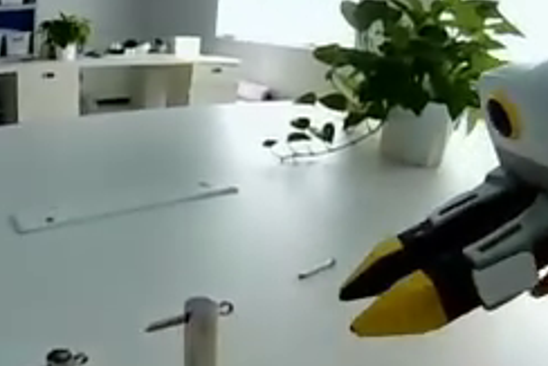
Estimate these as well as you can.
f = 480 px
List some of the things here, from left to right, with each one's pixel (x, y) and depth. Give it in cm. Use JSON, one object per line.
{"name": "white storage bin", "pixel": [16, 43], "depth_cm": 446.8}
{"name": "green potted plant", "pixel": [64, 34], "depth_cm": 300.4}

